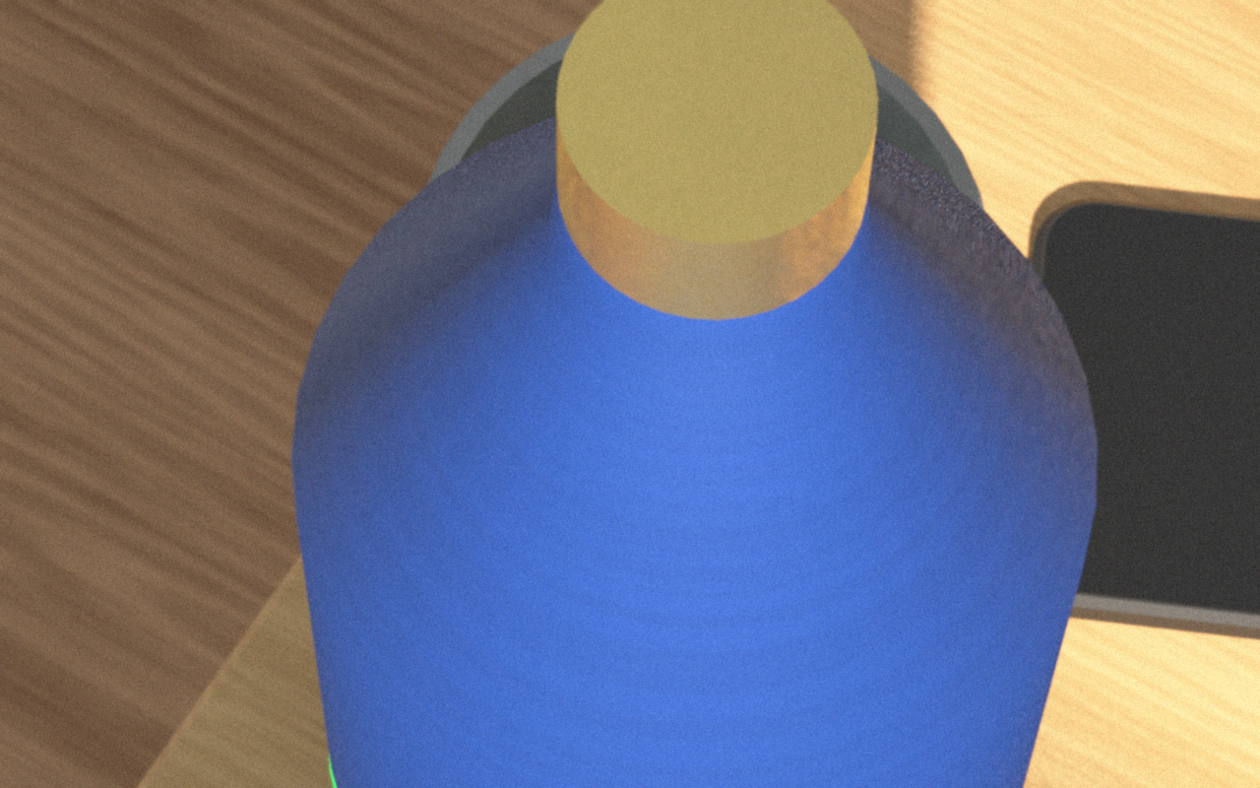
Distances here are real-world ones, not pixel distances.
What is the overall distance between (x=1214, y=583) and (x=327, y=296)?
2.532 ft

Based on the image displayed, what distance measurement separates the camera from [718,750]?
46.1cm

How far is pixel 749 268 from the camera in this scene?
414 mm

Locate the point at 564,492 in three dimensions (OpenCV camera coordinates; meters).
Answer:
(-0.007, 0.010, 0.445)

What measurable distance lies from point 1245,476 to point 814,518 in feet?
0.978

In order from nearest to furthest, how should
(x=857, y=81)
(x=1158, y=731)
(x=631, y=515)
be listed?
(x=857, y=81), (x=631, y=515), (x=1158, y=731)

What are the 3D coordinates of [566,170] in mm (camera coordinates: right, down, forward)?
(-6, -21, 416)

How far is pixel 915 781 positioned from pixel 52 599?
97.2cm

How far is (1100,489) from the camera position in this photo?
730 mm

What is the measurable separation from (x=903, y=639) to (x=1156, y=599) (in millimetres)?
269

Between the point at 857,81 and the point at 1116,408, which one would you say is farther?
the point at 1116,408

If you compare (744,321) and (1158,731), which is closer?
(744,321)

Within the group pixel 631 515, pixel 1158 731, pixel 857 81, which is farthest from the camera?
pixel 1158 731

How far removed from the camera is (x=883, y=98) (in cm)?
64.6

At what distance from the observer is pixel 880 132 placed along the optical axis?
0.652 metres

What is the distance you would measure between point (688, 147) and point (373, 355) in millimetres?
69

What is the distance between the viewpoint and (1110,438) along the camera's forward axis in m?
0.734

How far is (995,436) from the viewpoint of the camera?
46.2 centimetres

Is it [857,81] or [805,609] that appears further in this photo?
[805,609]

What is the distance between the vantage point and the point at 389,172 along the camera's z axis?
4.879 ft

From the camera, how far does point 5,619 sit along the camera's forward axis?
4.650 feet

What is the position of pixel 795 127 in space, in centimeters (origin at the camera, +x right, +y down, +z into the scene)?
(1.5, -2.5, 41.4)
